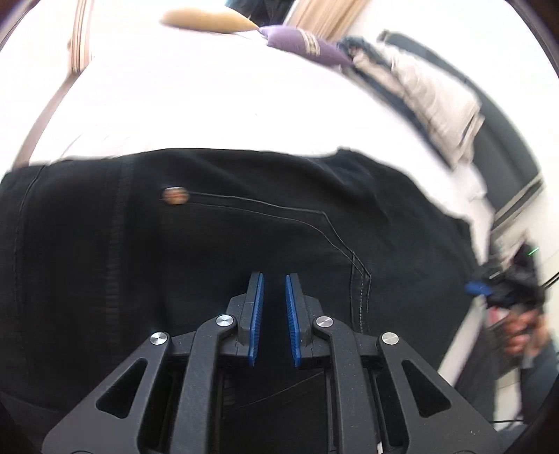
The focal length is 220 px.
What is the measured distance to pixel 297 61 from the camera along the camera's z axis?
2.363ft

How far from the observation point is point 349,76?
100.8cm

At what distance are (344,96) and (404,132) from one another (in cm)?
36.5

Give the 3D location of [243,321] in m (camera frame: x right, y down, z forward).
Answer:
(-0.012, 0.038, 0.078)

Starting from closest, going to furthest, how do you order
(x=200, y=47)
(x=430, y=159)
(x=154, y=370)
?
(x=154, y=370) → (x=200, y=47) → (x=430, y=159)

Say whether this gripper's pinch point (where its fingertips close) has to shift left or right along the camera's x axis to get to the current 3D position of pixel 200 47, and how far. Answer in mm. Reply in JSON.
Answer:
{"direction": "left", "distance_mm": 239}

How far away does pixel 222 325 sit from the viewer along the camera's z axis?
0.074m

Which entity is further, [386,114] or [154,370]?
[386,114]

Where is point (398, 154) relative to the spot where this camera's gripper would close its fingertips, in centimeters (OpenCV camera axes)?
(37.1, -24.6, 41.6)

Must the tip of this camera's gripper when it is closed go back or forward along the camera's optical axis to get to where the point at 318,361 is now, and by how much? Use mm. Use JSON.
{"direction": "back", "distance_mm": 66}

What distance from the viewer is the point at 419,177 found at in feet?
1.779

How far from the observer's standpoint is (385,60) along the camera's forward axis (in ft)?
2.709

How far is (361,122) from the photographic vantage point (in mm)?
551

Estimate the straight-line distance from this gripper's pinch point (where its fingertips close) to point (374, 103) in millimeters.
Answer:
1046

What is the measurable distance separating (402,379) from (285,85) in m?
0.609

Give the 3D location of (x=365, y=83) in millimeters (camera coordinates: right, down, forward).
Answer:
(526, -818, 968)

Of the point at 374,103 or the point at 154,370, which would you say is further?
the point at 374,103

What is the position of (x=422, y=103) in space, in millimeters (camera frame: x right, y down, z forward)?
(794, -650, 818)

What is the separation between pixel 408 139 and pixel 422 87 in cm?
43.9

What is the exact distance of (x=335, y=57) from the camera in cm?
85.5

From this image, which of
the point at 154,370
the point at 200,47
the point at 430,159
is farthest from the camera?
the point at 430,159

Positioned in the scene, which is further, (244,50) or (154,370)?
(244,50)

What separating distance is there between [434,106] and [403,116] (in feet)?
0.699

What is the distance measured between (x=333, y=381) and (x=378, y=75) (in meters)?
1.353

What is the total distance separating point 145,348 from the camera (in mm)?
56

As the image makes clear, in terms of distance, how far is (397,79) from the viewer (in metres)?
0.847
